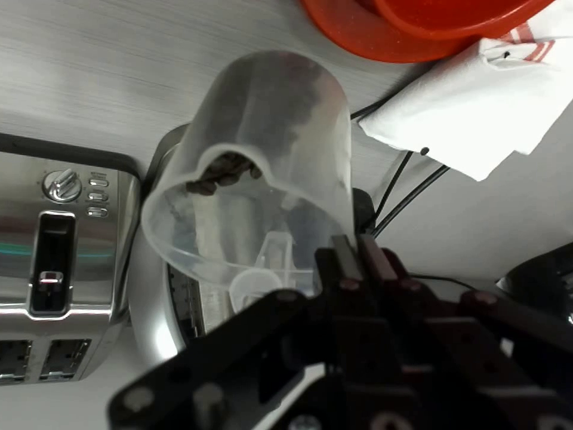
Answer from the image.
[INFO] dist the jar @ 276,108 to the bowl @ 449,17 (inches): 9.3
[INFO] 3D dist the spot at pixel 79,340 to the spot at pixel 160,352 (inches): 3.6
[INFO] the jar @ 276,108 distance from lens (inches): 6.9
